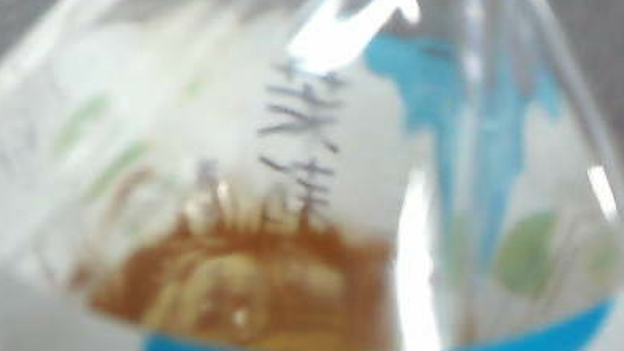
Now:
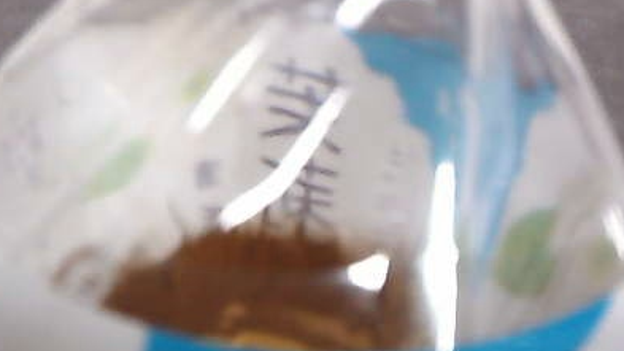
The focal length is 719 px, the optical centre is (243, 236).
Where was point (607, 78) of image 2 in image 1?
out of view
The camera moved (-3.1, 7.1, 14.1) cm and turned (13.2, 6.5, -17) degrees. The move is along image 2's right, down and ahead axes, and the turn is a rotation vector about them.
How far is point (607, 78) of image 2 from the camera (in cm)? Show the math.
Same point in image 1: out of view, so can't triangulate
Estimated depth ≈ 42.9 cm
